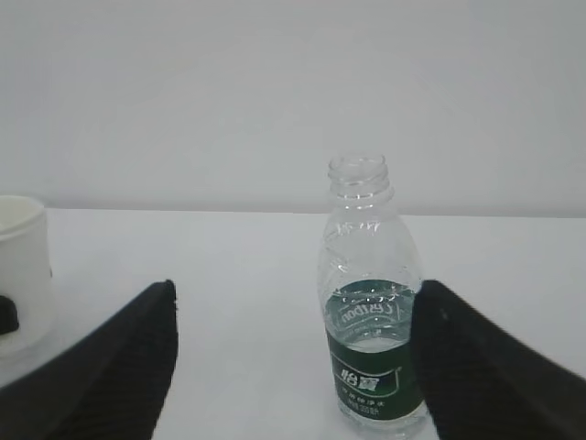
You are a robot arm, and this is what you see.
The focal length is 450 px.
Query: Estimate the distance from the camera to the surface at (47, 33).
Result: Approx. 0.510 m
Query: Check which of the surface at (143, 109) and the surface at (481, 16) is farther from the camera.
Result: The surface at (143, 109)
Query: I need the depth offset of the surface at (220, 81) relative to the surface at (172, 399), please.
Result: Approx. 0.172 m
